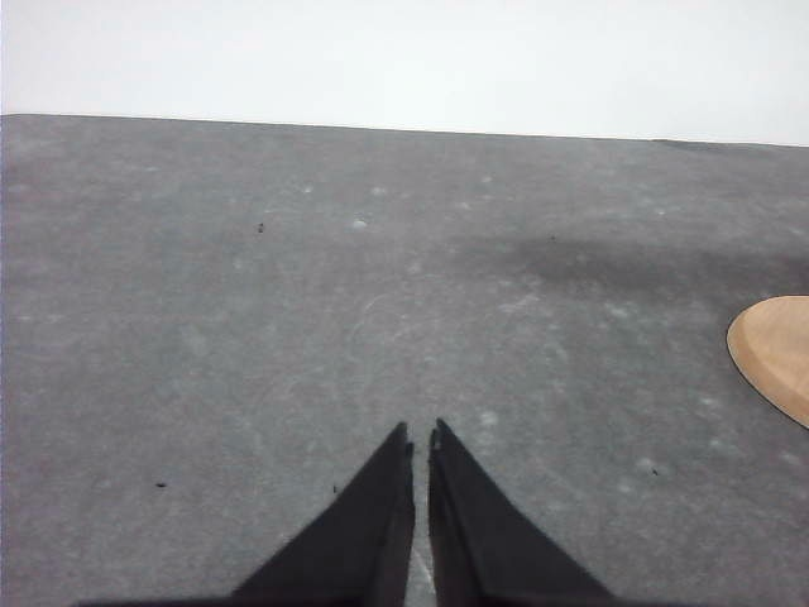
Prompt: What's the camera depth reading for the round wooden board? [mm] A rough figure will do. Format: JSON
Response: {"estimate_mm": 346}

